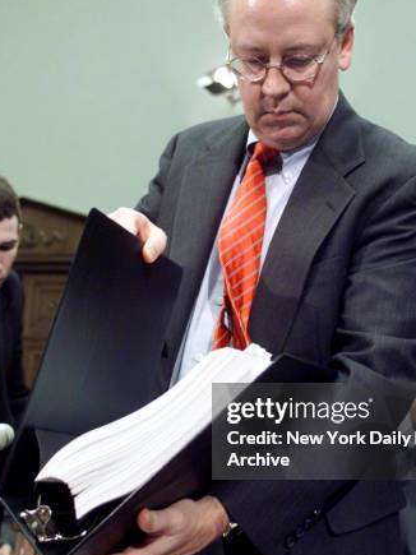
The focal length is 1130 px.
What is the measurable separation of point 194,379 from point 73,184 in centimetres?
626

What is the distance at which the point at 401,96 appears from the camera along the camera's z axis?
639 centimetres

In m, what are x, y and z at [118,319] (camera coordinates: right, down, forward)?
(-0.11, 0.05, 1.38)

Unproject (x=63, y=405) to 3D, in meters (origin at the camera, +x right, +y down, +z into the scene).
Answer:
(-0.17, 0.15, 1.34)

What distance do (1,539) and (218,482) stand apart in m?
3.23

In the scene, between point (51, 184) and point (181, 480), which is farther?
point (51, 184)

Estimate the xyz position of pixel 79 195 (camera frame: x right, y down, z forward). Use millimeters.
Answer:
(-819, -522, 7241)

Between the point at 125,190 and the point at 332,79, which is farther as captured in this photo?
the point at 125,190

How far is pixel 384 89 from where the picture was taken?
253 inches

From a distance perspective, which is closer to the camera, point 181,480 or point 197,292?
point 181,480

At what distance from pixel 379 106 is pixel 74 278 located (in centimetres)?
536

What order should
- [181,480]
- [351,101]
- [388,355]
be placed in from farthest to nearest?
1. [351,101]
2. [388,355]
3. [181,480]

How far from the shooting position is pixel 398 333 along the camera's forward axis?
4.80ft

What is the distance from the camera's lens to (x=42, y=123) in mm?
7383

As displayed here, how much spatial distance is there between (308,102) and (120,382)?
0.47m

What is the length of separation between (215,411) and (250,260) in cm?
48

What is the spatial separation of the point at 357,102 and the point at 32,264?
2078mm

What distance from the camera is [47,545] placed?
3.81 ft

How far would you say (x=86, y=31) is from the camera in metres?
7.31

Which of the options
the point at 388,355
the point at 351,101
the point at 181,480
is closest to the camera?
the point at 181,480

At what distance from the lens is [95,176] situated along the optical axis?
7.21m

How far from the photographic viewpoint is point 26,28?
294 inches

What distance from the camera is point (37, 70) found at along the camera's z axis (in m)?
7.43
